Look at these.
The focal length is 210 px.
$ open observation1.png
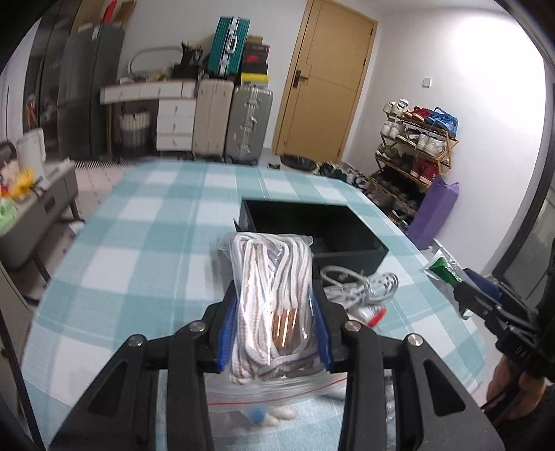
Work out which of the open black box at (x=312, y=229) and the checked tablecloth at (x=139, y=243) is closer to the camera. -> Closer: the checked tablecloth
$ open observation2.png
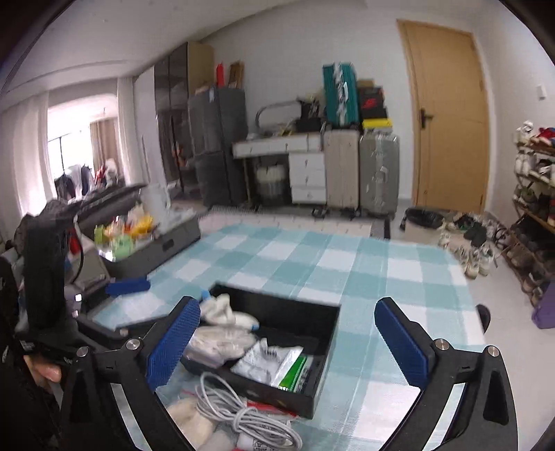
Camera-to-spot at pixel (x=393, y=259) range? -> It's roughly 0.428 metres from the lens.
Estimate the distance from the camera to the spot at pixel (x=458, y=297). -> The camera is 0.288 metres from the spot at pixel (x=458, y=297).
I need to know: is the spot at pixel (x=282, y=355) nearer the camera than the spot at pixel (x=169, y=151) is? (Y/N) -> Y.
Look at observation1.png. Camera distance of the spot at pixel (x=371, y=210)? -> I'd estimate 0.551 metres.
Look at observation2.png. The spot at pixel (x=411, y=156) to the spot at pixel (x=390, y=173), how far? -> Around 0.581 metres.
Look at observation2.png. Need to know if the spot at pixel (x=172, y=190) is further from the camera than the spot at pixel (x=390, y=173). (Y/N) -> Y.
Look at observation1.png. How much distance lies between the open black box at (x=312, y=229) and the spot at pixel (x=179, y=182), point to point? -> Estimated: 0.314 metres.
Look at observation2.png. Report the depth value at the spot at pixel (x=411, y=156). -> It's roughly 1.792 metres from the lens.
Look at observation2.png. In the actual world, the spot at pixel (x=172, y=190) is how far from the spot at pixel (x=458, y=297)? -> Somewhere around 3.460 metres.
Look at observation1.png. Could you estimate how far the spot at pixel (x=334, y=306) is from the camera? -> Approximately 0.093 metres.
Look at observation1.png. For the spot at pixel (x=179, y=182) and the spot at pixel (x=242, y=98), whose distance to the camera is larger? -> It would be the spot at pixel (x=242, y=98).
